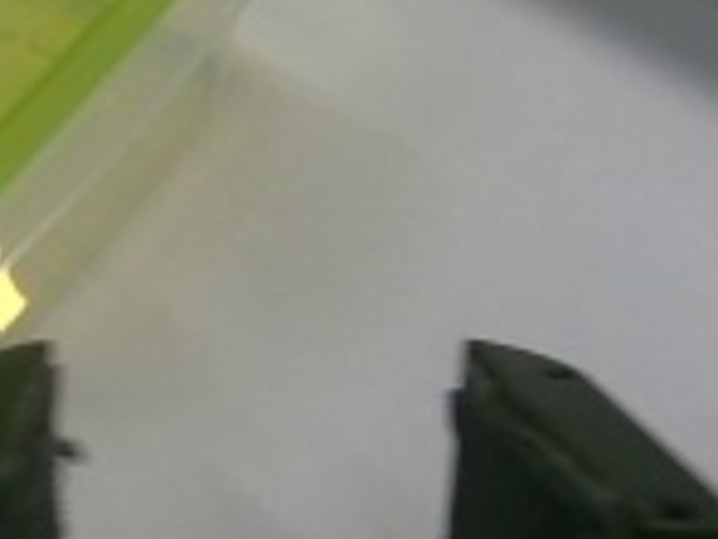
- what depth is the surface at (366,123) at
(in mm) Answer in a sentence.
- In this image, the depth of the surface at (366,123) is roughly 188 mm.
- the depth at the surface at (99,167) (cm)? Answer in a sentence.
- The surface at (99,167) sits 18.2 cm from the camera.
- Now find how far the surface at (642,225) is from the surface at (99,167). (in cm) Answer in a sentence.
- The vector from the surface at (99,167) to the surface at (642,225) has a length of 9.0 cm.
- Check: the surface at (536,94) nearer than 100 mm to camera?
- No
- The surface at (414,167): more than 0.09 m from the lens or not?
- Yes
